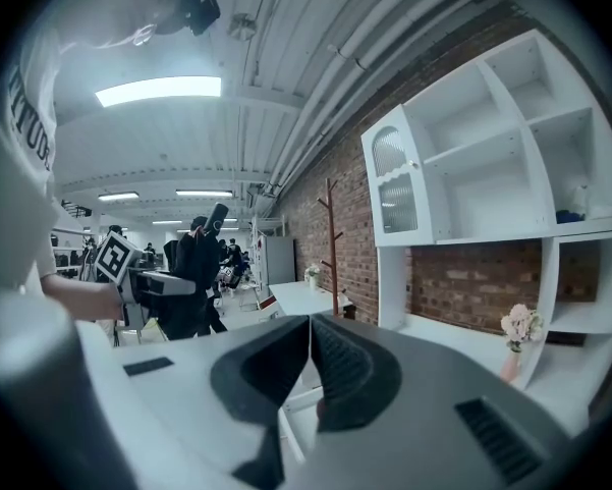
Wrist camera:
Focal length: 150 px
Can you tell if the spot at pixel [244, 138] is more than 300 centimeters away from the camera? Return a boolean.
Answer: False
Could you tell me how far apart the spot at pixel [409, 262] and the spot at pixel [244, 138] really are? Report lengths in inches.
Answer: 101.6 inches
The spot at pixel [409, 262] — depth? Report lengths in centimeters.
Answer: 87.2 centimeters
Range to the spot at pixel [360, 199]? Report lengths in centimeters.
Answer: 125.5 centimeters
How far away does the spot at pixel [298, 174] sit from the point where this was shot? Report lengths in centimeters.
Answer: 256.4 centimeters
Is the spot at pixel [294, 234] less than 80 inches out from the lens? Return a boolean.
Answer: False
